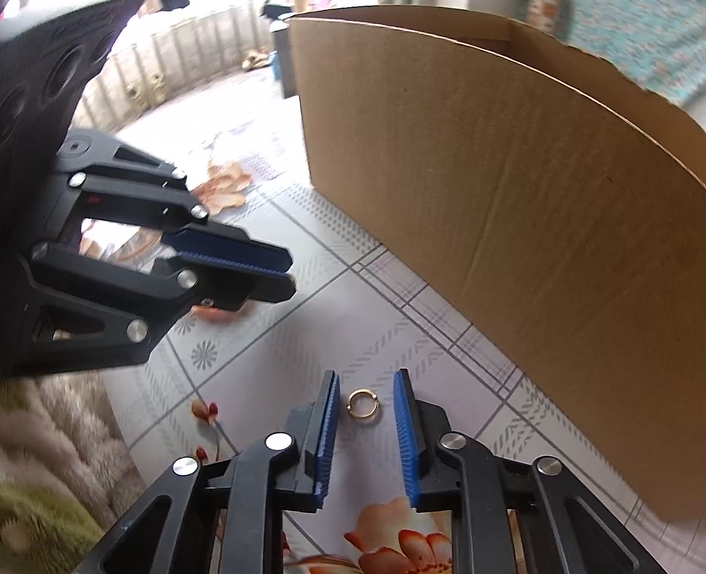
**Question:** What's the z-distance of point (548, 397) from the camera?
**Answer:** About 0.123 m.

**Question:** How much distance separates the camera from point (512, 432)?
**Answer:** Close to 0.117 m.

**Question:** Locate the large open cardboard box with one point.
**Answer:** (566, 227)

